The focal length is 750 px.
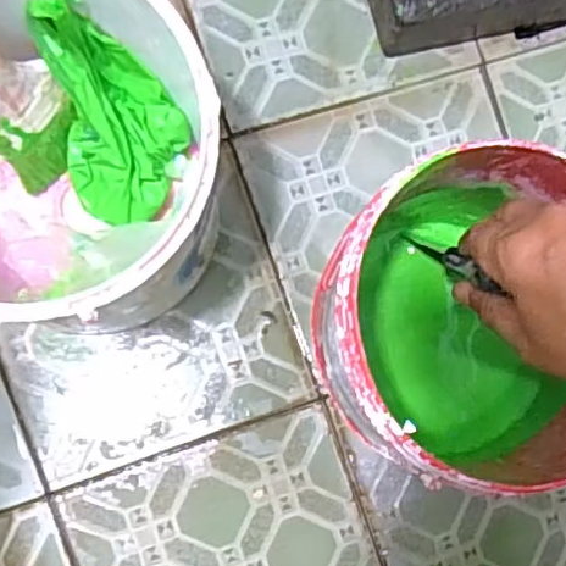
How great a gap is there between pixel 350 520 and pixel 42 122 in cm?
34.1

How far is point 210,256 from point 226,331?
5.5cm

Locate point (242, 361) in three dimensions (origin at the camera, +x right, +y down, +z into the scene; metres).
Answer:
(-0.029, 0.059, 0.555)

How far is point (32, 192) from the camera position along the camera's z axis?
21.57 inches

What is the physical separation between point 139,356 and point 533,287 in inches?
12.62

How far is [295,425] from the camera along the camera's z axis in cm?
54.9

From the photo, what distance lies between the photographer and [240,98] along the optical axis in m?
0.58

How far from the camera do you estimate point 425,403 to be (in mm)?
529

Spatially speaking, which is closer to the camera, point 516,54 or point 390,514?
point 390,514

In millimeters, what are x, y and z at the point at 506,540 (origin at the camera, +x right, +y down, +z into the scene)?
(172, 199, 539)

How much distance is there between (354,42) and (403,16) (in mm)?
62

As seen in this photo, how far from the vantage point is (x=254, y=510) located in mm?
537

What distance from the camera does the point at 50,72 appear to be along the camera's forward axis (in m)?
0.50

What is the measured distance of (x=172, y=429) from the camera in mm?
546

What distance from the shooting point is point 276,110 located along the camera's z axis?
0.58 meters

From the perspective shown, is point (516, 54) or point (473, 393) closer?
point (473, 393)

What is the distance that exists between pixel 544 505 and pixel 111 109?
1.376 ft

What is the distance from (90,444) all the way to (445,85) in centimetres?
37.9

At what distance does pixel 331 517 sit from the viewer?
1.770 feet

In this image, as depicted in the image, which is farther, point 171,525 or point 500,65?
point 500,65

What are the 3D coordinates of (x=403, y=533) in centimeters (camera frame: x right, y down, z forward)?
(9.0, 18.9, 53.8)
